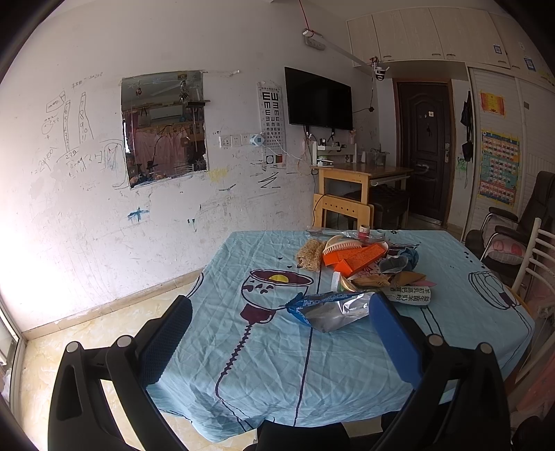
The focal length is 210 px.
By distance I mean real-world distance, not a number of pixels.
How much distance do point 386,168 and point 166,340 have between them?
2389 mm

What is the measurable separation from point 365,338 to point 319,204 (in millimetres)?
1940

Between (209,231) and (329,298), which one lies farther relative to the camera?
(209,231)

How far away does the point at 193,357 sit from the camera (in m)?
0.203

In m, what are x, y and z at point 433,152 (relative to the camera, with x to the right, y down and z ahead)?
(2.082, -1.143, 2.166)

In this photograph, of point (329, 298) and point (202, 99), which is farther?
point (202, 99)

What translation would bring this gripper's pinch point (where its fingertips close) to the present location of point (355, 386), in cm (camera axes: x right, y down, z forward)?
(7.4, 11.1, 3.1)

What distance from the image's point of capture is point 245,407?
0.159 m

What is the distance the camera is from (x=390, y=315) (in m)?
0.084

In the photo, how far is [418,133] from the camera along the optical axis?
7.341ft

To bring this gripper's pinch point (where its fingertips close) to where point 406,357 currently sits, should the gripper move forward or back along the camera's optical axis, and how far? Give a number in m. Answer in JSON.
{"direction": "back", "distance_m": 0.067}

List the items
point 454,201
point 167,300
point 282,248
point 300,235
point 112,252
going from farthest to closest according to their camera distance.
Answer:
point 454,201 → point 167,300 → point 112,252 → point 300,235 → point 282,248

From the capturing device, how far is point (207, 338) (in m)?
0.230

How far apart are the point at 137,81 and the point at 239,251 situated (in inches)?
56.21

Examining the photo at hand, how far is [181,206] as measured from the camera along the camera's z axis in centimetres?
138.8

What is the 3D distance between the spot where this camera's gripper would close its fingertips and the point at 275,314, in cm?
15.5

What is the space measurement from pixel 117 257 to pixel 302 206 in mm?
1690

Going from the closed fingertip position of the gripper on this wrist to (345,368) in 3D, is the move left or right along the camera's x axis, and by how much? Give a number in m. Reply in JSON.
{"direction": "right", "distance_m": 0.069}

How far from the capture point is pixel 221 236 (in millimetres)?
1649

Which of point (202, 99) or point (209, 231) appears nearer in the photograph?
point (202, 99)

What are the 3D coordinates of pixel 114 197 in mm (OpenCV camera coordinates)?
(-1067, -256, 1066)

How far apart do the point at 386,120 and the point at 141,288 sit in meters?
3.519

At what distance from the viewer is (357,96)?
83.92 inches

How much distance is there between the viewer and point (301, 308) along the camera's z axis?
238 mm

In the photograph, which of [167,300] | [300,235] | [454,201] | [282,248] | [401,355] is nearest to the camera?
[401,355]

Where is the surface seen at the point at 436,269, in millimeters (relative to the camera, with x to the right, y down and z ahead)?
(299, 62, 325)

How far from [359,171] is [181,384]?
1823mm
